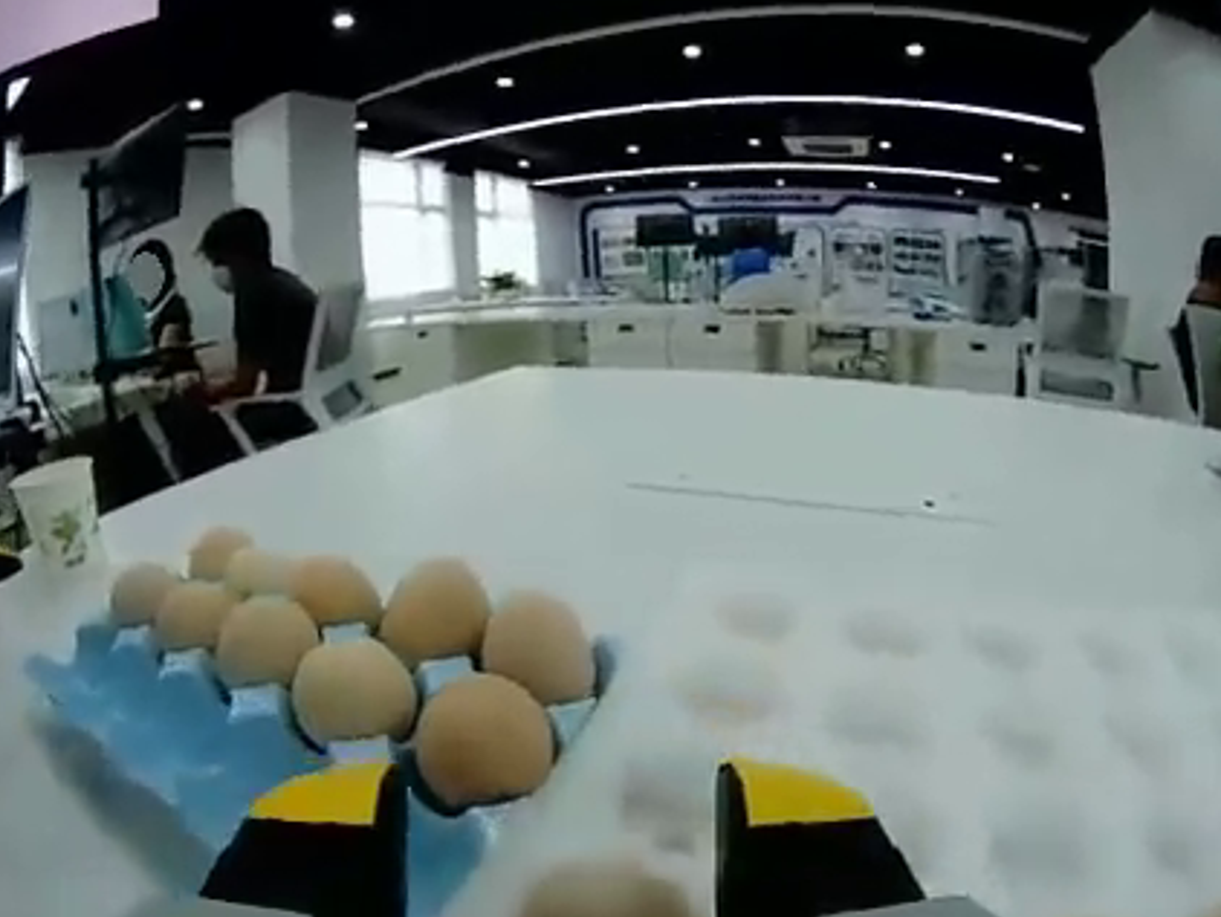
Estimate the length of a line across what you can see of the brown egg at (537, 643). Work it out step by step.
True size ~ 4.2 cm
Endpoints: (490, 616), (595, 677)
Size in pixels = sqrt((595 - 490)**2 + (677 - 616)**2) = 121 px
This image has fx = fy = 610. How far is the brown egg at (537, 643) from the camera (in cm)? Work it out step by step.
Distance from the camera = focal length * true size / size in pixels = 610 * 4.2 / 121 = 21.2 cm
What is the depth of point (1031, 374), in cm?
200.2
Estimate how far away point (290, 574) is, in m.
0.25
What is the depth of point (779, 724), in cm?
17.1
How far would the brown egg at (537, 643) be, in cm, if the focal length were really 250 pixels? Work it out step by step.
Distance from the camera = focal length * true size / size in pixels = 250 * 4.2 / 121 = 8.7 cm
